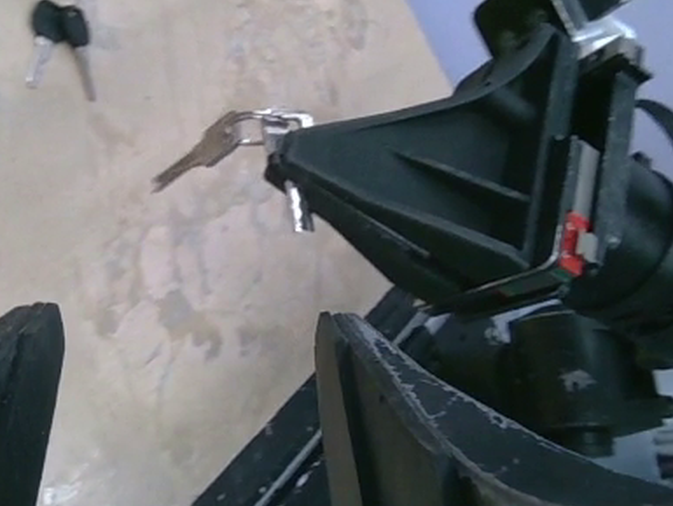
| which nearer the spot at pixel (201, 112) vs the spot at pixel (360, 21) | spot at pixel (201, 112) |
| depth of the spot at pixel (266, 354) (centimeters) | 46.1 |
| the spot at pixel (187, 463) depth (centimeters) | 40.0 |
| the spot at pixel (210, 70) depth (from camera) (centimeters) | 48.4 |
